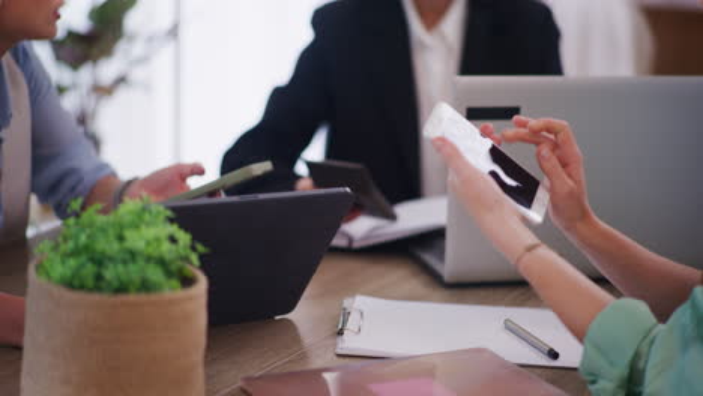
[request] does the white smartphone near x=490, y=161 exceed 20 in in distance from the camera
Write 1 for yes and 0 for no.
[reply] 1
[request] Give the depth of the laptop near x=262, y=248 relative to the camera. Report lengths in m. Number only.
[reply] 1.180
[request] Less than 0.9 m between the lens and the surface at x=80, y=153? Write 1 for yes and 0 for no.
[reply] 0
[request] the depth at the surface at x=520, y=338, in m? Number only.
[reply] 1.248
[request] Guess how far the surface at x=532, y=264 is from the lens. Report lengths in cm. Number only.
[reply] 111.0
